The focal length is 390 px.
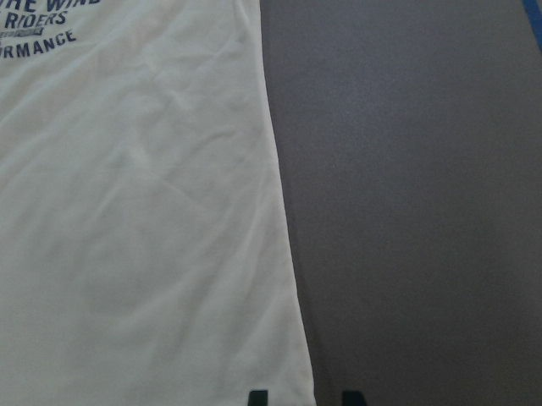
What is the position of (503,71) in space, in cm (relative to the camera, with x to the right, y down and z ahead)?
(14.0, -7.9, 23.6)

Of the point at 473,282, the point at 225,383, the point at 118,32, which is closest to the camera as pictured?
the point at 225,383

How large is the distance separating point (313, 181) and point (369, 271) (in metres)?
0.054

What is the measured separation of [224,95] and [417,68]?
0.386 feet

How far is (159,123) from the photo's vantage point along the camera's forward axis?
21.9cm

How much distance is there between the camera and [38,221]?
193 mm

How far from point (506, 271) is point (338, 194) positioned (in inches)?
3.39

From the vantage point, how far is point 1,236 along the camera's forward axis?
0.189 m

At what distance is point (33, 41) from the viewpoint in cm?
24.5

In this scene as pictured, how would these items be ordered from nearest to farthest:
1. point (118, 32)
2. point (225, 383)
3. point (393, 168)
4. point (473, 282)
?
point (225, 383)
point (473, 282)
point (393, 168)
point (118, 32)

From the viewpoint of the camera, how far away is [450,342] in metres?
0.169

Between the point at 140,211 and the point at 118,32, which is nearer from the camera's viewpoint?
the point at 140,211

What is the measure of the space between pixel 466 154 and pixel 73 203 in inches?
8.14

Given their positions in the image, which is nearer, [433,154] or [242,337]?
[242,337]

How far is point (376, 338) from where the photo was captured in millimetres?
171

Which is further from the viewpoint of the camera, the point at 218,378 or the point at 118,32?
the point at 118,32

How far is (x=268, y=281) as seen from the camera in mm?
179

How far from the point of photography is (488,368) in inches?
6.48

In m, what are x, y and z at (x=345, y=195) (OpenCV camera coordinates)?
(0.037, -0.003, 0.201)

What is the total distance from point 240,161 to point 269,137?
0.022 metres

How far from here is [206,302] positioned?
6.87 inches

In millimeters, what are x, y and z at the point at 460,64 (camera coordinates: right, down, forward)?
(115, -84, 238)

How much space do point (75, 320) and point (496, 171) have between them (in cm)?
21.8
